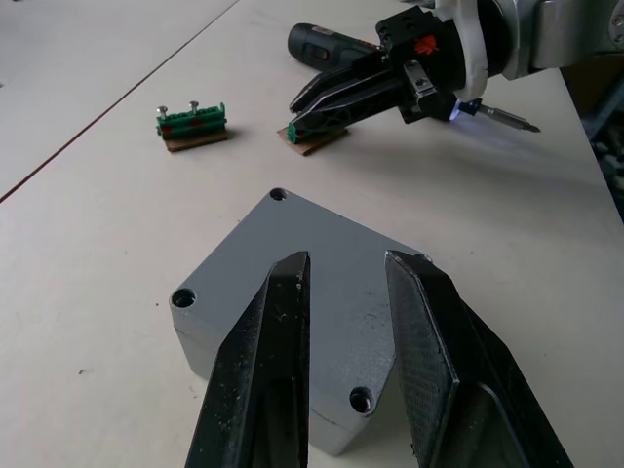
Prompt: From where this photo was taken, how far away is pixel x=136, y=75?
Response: about 0.320 meters

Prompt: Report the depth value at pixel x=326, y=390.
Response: about 0.116 meters

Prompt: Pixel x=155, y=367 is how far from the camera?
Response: about 0.169 meters

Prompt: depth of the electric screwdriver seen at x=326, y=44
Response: about 0.337 meters

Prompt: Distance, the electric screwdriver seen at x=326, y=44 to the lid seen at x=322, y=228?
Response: about 0.242 meters

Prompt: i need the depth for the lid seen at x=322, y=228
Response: about 0.160 meters

